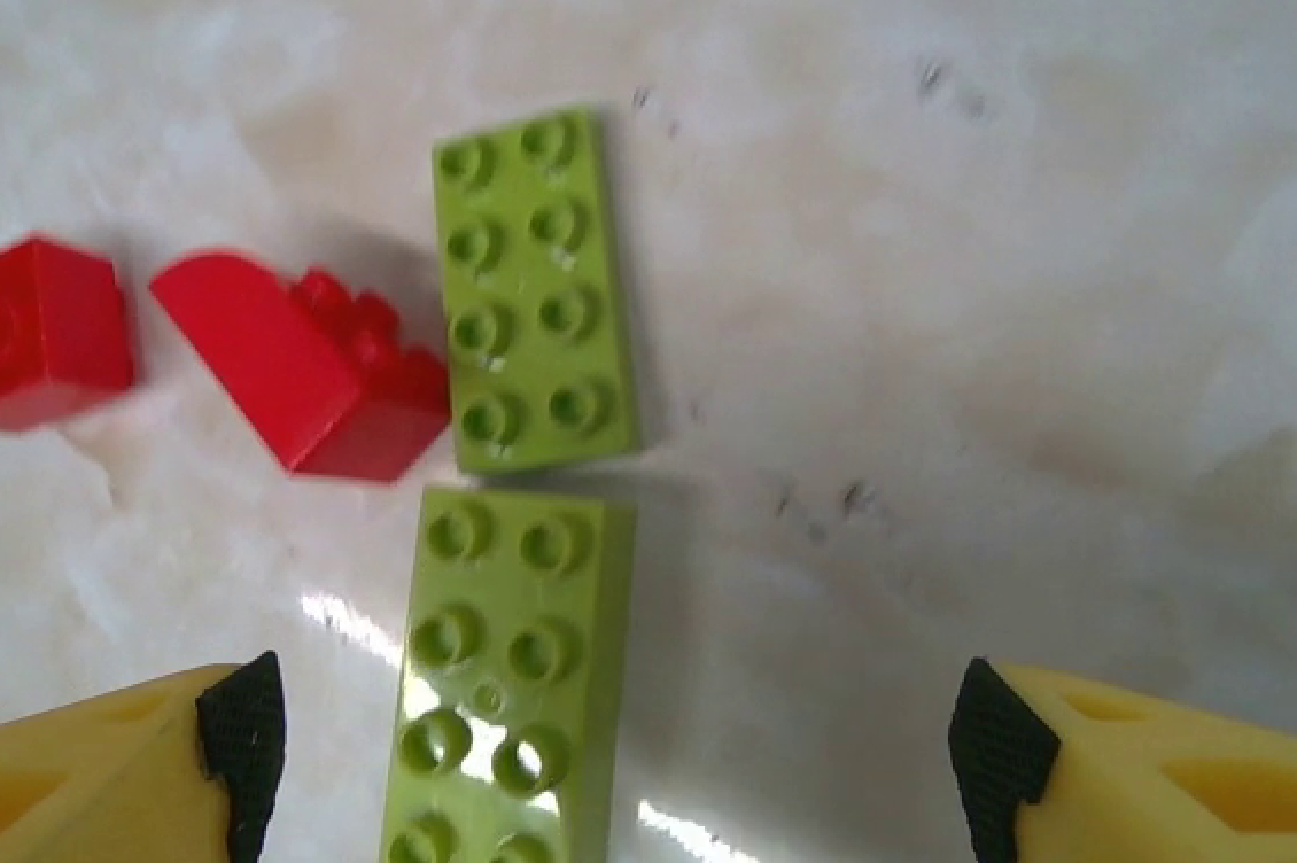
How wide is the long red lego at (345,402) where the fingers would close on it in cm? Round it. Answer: 3
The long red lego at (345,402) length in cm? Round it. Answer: 5
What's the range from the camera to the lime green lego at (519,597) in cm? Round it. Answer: 14
